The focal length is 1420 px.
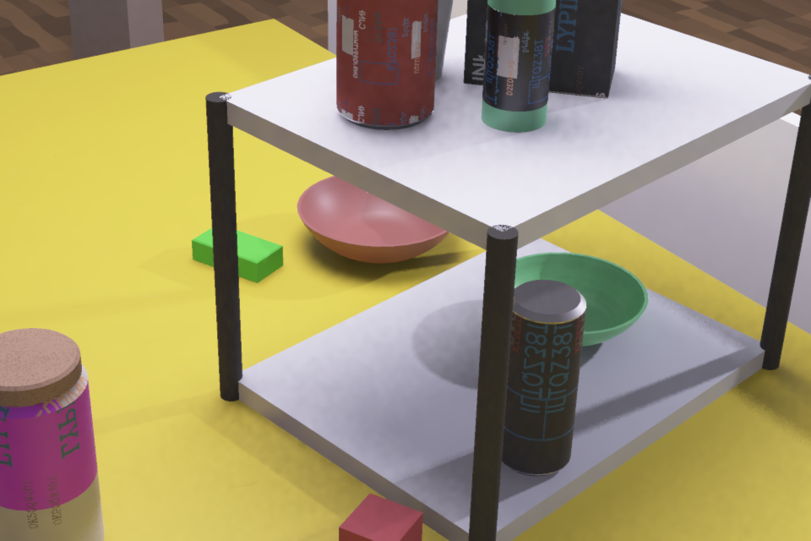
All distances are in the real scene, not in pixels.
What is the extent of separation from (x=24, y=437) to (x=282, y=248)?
1.463 feet

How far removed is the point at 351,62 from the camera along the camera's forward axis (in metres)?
0.921

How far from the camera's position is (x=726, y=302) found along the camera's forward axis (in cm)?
124.6

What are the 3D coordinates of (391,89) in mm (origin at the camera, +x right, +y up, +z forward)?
(-9, 117, 922)

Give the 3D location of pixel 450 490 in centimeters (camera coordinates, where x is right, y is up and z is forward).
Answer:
(3.1, -15.2, 98.5)

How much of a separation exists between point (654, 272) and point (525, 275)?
0.151 meters

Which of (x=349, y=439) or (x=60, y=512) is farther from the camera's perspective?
(x=349, y=439)

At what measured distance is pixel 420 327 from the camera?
116.6 centimetres

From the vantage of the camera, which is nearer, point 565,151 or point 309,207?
point 565,151

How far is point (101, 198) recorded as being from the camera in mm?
1387

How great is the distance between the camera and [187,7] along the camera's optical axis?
3854 mm

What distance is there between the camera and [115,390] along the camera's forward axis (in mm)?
1107

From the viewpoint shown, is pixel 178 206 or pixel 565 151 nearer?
pixel 565 151

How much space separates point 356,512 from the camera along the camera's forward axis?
92.7 cm

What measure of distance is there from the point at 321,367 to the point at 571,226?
0.355m

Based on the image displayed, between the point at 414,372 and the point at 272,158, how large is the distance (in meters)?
0.437

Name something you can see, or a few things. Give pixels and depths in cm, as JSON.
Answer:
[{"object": "bowl", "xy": [364, 224], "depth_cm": 134.5}, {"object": "can", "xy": [542, 376], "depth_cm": 95.3}]

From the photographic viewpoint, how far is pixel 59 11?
3802 millimetres
